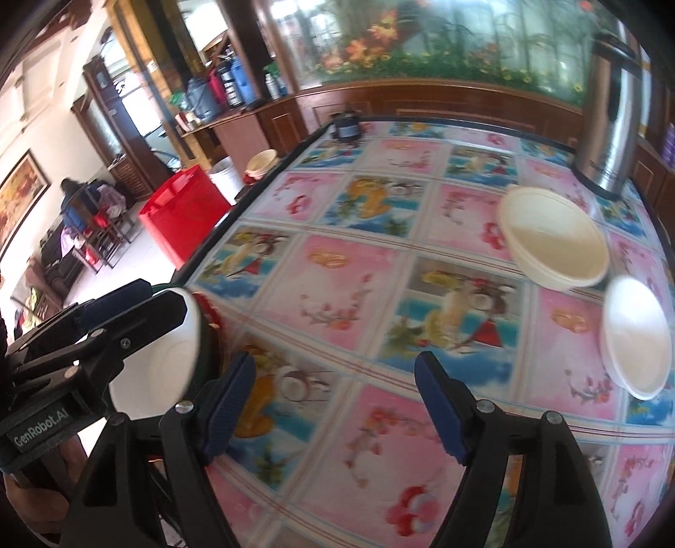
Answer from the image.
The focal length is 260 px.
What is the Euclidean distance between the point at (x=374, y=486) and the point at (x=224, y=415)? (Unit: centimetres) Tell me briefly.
A string stretched from the point at (x=374, y=486) to the point at (x=224, y=415) would measure 15.3 centimeters.
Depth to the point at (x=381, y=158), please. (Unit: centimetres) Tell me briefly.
Measured from the camera, the point at (x=381, y=158) is 41.8 centimeters away.
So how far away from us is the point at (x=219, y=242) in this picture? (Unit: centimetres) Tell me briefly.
In this image, the depth of the point at (x=219, y=242) is roughly 39.2 centimeters.
